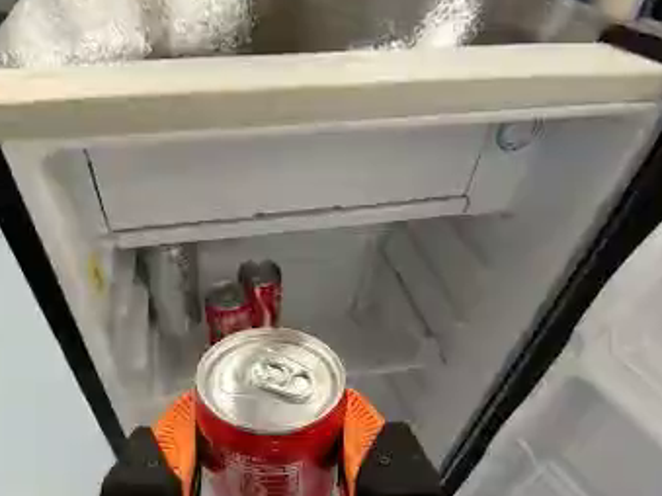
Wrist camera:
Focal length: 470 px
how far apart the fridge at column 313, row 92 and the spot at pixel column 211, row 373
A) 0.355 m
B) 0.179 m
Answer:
B
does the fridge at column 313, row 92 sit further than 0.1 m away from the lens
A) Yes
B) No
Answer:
A
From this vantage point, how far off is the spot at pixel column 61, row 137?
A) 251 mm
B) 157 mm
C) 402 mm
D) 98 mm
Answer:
A
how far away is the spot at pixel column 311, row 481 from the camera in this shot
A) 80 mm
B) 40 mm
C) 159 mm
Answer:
C
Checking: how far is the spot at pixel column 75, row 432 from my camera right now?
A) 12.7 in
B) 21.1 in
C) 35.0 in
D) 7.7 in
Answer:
C
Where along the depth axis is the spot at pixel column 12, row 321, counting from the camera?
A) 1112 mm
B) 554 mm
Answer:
A
